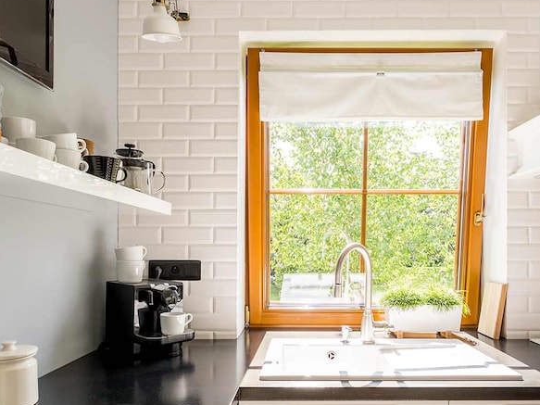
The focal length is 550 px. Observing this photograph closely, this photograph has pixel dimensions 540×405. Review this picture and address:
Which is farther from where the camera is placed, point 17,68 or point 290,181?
point 290,181

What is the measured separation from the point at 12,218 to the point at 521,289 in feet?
6.27

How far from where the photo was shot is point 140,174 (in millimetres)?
1798

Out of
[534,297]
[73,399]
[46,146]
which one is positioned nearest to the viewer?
[46,146]

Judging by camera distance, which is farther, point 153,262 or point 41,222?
point 153,262

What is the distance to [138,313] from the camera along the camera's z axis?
197cm

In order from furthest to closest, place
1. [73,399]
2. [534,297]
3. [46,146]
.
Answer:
[534,297], [73,399], [46,146]

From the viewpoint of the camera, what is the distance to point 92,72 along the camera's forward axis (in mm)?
2084

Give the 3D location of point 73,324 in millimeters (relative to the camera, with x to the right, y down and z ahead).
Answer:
(-654, 409, 1866)

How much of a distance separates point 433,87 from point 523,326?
1.10m

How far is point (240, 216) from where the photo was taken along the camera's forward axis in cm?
246

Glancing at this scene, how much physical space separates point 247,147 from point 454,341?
124 centimetres

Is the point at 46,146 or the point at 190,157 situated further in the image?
the point at 190,157

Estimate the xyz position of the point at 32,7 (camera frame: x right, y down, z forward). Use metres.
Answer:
(-0.66, -0.54, 1.58)

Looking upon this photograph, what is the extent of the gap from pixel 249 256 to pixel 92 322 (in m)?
0.78

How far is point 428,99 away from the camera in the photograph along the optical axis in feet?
7.90

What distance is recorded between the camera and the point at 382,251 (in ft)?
8.31

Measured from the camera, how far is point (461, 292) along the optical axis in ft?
8.18

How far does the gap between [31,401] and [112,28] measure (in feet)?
4.98

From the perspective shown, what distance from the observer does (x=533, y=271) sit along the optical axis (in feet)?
7.32

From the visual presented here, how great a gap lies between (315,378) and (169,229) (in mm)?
983

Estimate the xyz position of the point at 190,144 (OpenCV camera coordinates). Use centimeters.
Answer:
(-34, -25, 235)

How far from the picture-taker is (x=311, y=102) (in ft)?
8.02
